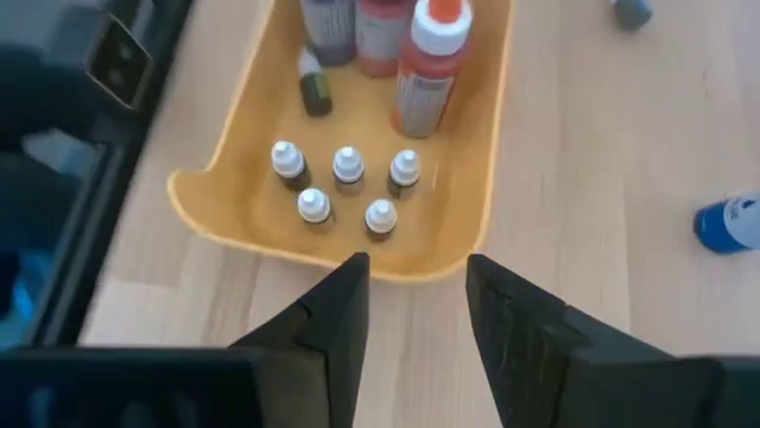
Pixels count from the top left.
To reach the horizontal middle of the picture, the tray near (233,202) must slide right.
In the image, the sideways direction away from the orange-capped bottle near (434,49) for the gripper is left.
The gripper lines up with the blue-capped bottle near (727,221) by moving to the right.
